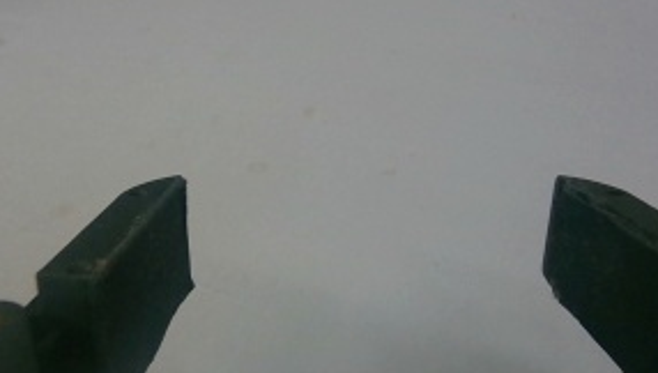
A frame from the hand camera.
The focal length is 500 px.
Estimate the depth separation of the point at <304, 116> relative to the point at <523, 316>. Approx. 86 millimetres.
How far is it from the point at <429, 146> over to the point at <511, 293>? Approx. 77 millimetres.
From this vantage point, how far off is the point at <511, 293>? Approx. 165 millimetres.
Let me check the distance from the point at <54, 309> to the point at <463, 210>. Approx. 155 millimetres.
